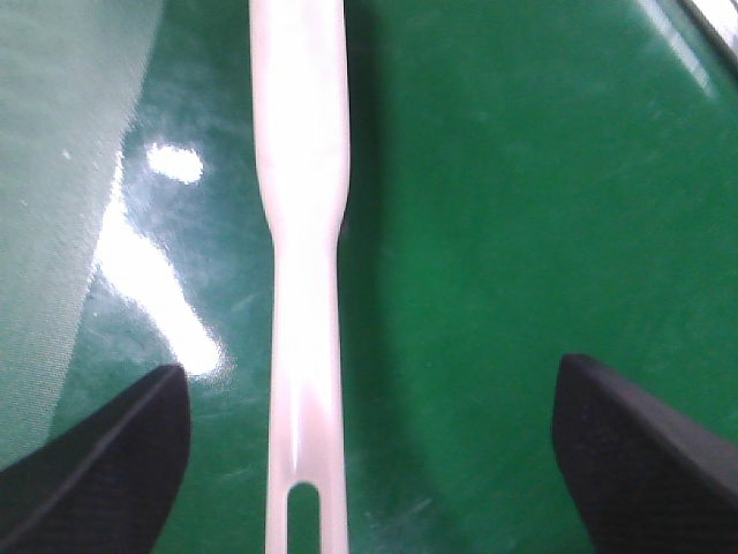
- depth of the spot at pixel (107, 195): 10.7 in.
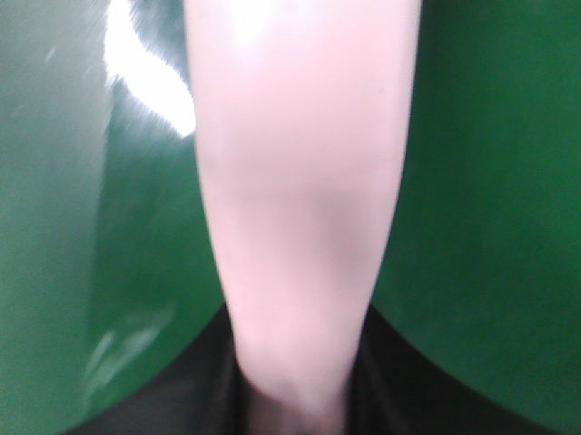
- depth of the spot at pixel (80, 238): 8.4 in.
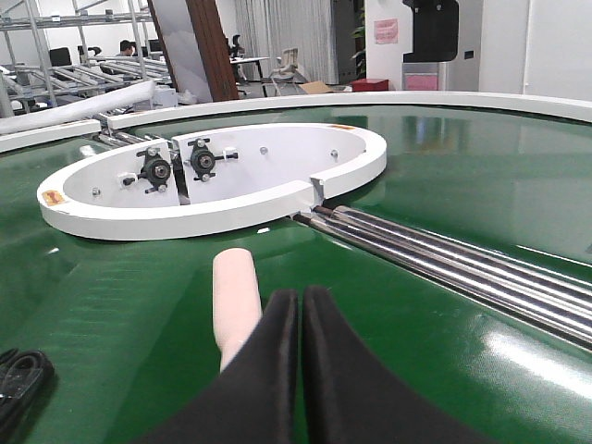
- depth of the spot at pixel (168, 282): 20.2 in.
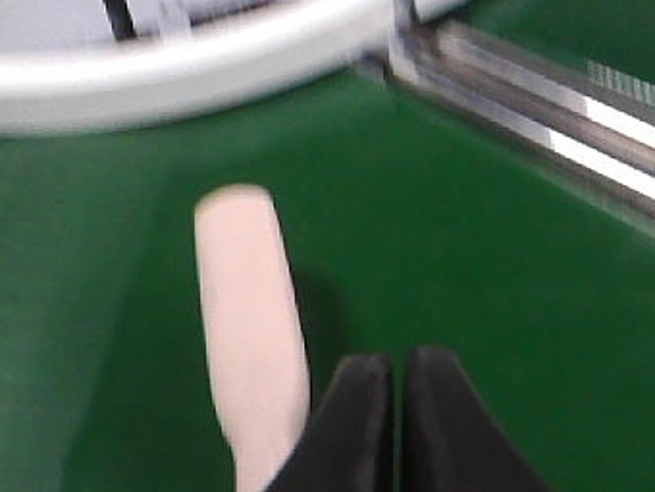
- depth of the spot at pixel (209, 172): 22.2 in.
